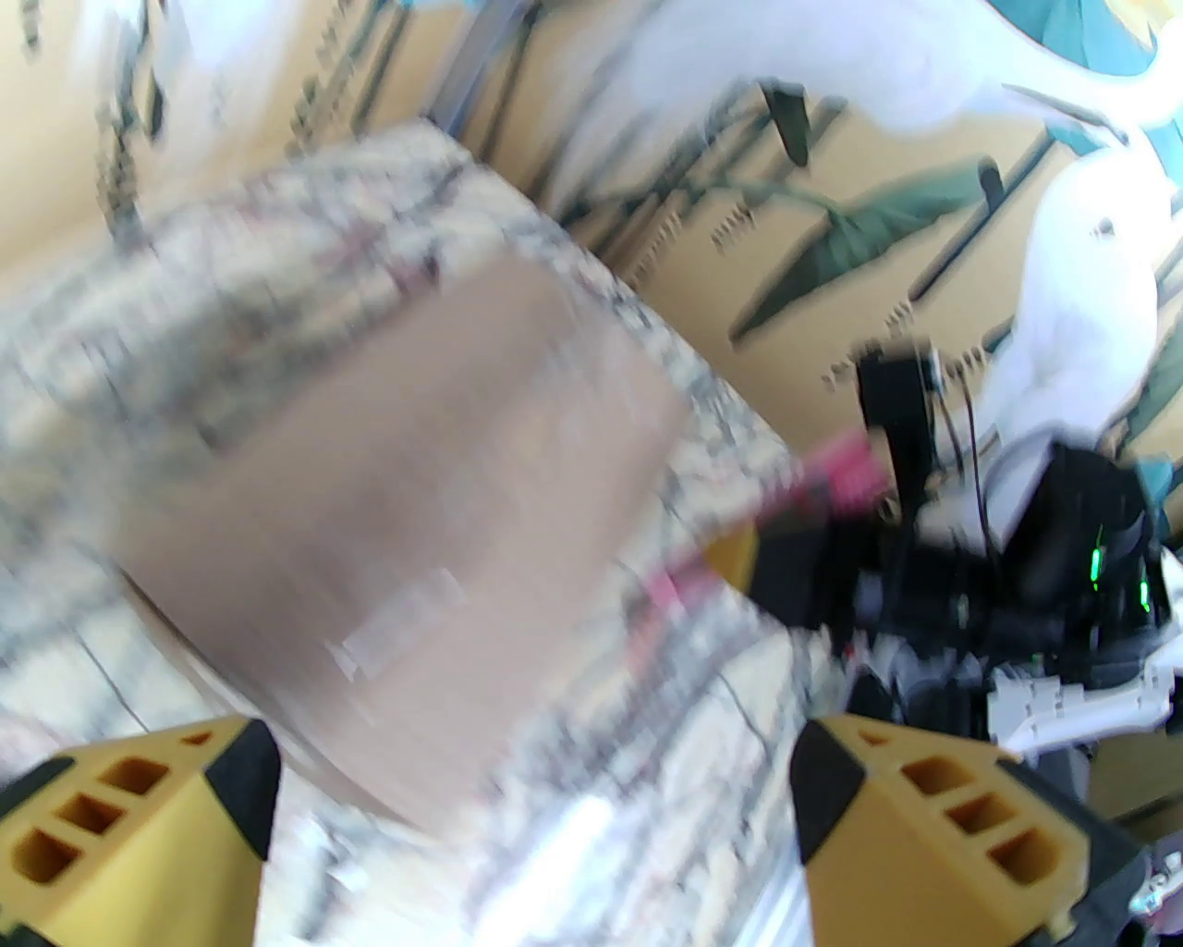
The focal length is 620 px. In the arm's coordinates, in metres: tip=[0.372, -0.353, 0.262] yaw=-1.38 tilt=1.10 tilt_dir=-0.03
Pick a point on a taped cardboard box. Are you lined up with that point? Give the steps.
Taped cardboard box: at (388, 570)
Spot straight below the gripper: (390, 766)
Gap right in the picture ≈ -0.004 m
Gap up in the picture ≈ 0.061 m
Picture right, in the arm's axes = (cos(yaw), sin(yaw)) = (cos(-1.38), sin(-1.38)) = (0.190, -0.982)
Picture up, in the arm's axes = (-sin(yaw), cos(yaw)) = (0.982, 0.190)
Move = gap right * picture right + gap up * picture up = -0.004 * (0.190, -0.982) + 0.061 * (0.982, 0.190) = (0.059, 0.016) m
New position = tip + move = (0.372, -0.353) + (0.059, 0.016) = (0.431, -0.337) m
Length of the move = sqrt(0.059^2 + 0.016^2) = 0.061 m
Lined up (within 0.02 m)? 0.061 >= 0.02, so no
